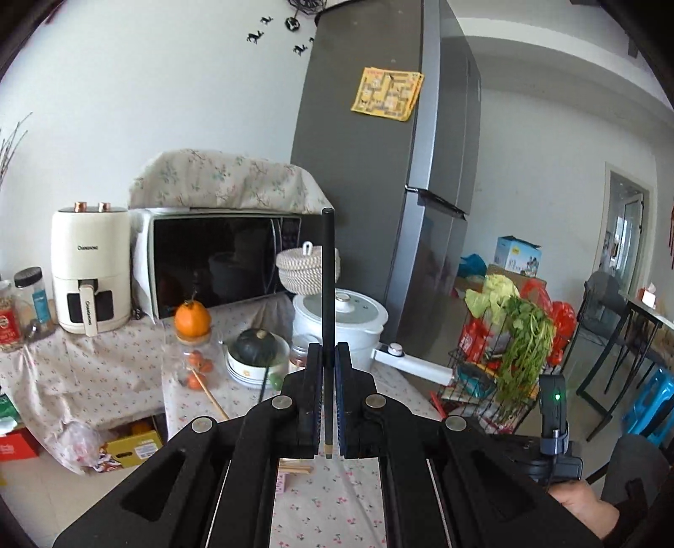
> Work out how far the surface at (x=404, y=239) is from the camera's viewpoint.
77.4 cm
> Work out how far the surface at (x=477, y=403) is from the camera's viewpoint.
58.4 cm
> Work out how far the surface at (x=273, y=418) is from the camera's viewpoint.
6.9 cm
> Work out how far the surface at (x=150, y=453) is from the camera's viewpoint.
49.3 cm
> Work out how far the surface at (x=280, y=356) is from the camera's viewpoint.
59.1 cm
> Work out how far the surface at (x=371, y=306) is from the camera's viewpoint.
67.8 cm
